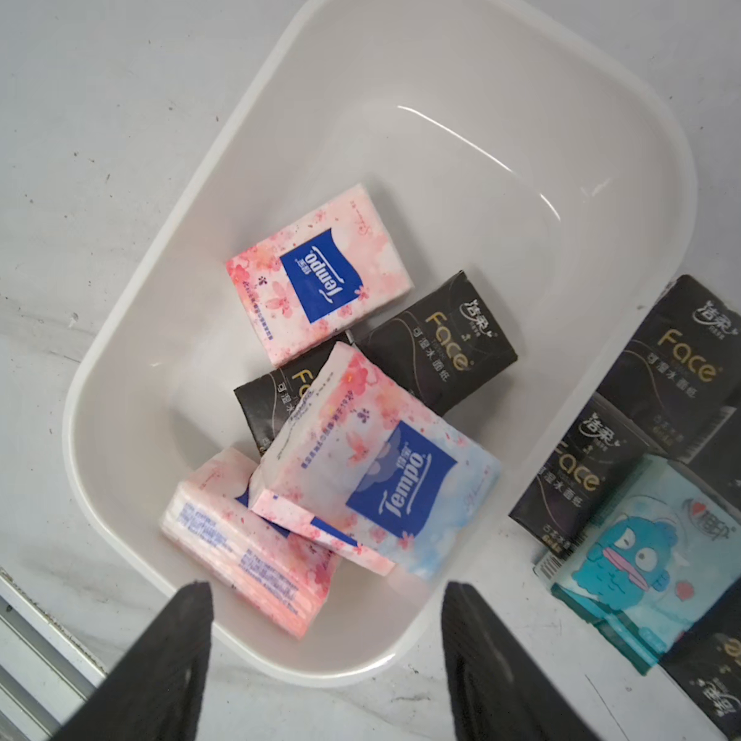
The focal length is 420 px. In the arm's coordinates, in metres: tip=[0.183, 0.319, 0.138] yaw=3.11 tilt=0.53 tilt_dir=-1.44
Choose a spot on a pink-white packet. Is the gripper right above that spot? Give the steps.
Pink-white packet: pixel (319, 283)
Where the gripper would land: (343, 539)
Error right in the picture ≈ -0.015 m
Error up in the picture ≈ 0.094 m
Picture right, in the arm's axes = (cos(yaw), sin(yaw)) = (cos(3.11), sin(3.11)) = (-1.000, 0.032)
Picture up, in the arm's axes = (-sin(yaw), cos(yaw)) = (-0.032, -1.000)
Move = error right * picture right + error up * picture up = -0.015 * (-1.000, 0.032) + 0.094 * (-0.032, -1.000) = (0.012, -0.094) m
New position = tip + move = (0.183, 0.319) + (0.012, -0.094) = (0.195, 0.225) m
Length of the move = sqrt(0.012^2 + (-0.094)^2) = 0.095 m
Lined up (within 0.02 m)? 0.095 >= 0.02, so no
